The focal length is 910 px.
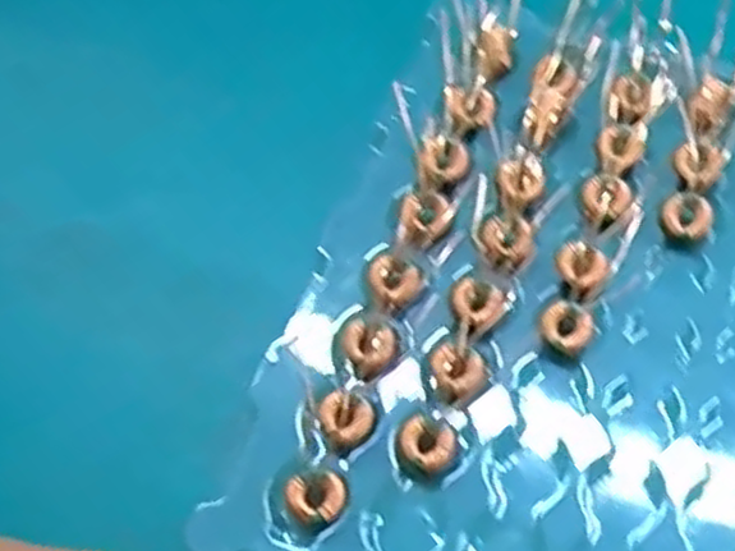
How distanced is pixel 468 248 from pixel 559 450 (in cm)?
9.3

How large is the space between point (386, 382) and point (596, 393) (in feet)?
0.273

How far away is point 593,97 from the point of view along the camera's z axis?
1.343 feet

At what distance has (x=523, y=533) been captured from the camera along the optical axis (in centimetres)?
32.8

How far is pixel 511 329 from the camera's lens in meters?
0.362

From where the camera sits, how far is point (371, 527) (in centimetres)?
33.7

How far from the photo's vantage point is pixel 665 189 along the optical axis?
379 mm

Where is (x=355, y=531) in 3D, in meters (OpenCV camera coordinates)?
(-0.002, 0.093, 0.333)

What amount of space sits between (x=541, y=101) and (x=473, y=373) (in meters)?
0.127

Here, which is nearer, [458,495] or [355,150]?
[458,495]

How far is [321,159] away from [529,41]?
0.283 metres

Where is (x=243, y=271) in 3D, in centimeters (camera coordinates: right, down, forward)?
(-9.0, -0.2, 74.2)

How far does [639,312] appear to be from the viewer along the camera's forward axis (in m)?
0.361

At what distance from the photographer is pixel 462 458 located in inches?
13.46

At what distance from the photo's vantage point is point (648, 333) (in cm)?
35.9

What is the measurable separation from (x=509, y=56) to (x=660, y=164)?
3.66 inches

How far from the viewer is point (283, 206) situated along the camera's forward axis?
712 millimetres

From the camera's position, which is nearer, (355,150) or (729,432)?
(729,432)

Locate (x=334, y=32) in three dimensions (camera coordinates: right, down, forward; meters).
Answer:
(-0.017, -0.161, 0.626)
